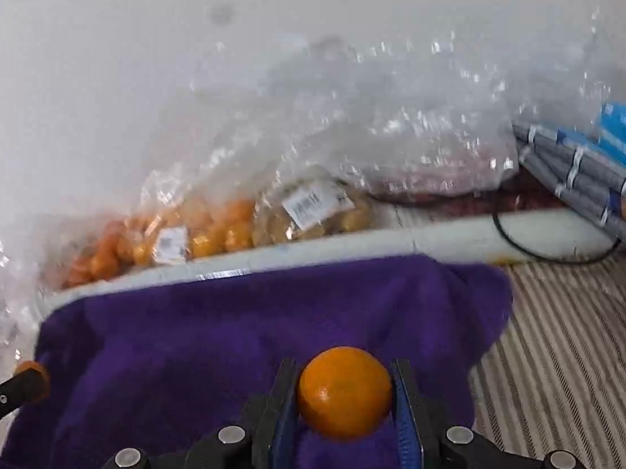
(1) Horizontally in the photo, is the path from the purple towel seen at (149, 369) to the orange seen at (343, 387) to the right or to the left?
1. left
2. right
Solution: 2
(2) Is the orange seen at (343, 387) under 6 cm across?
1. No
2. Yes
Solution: 2
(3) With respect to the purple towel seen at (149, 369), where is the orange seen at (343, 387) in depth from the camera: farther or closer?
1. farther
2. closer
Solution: 2
